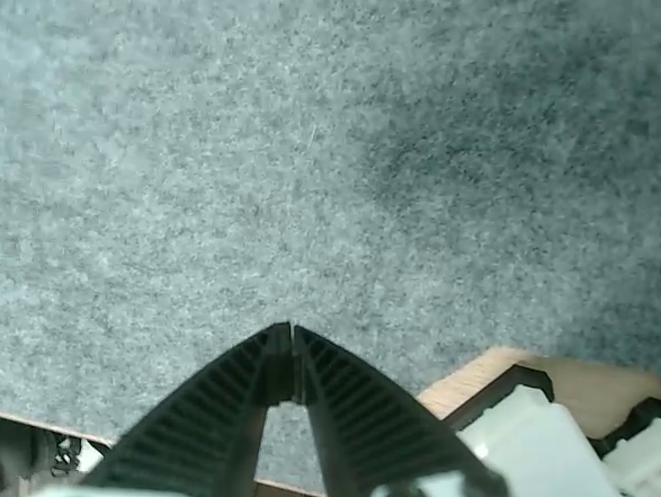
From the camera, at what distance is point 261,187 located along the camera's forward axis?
0.18m

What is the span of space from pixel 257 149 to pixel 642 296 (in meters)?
0.15

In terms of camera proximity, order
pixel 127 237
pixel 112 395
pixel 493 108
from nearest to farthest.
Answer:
pixel 493 108 < pixel 127 237 < pixel 112 395

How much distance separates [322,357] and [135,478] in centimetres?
4.7

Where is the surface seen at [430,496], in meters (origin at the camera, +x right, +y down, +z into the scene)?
(0.015, 0.036, 0.075)

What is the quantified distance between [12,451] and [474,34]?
1.20 m

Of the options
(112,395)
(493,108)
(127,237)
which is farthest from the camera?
(112,395)

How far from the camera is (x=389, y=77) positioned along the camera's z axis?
168mm

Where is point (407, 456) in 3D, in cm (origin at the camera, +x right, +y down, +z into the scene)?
(1.3, 3.5, 8.5)

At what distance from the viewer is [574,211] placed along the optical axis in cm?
17.8

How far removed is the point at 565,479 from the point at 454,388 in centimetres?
4.9

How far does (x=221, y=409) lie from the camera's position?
9.7 cm

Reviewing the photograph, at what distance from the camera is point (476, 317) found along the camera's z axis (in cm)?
19.0

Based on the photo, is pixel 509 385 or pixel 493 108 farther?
pixel 509 385

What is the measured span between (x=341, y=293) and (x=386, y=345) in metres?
0.03

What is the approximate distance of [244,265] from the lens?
19.2 centimetres

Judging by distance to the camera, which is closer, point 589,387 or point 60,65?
point 60,65

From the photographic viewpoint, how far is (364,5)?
0.530 ft

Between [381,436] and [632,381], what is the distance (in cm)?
15.9

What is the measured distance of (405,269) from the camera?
0.19m

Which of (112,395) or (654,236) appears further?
(112,395)

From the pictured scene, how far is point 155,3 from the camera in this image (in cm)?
16.5

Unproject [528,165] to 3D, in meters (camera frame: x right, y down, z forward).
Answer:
(0.067, -0.028, 0.174)
